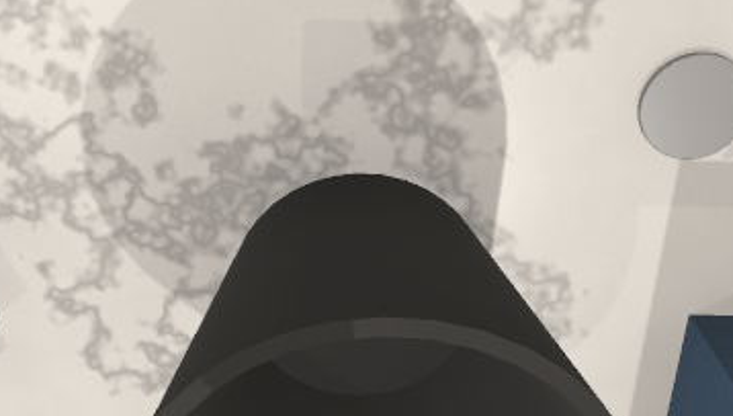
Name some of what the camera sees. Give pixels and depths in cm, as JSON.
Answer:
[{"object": "coin", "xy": [695, 105], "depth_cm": 20.7}]

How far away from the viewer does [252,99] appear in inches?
8.00

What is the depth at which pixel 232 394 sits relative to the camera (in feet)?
0.665

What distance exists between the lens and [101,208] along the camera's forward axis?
21.1 centimetres

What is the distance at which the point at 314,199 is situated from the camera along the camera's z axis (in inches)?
7.76

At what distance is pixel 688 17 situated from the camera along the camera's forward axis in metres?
0.201

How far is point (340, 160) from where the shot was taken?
0.210 meters
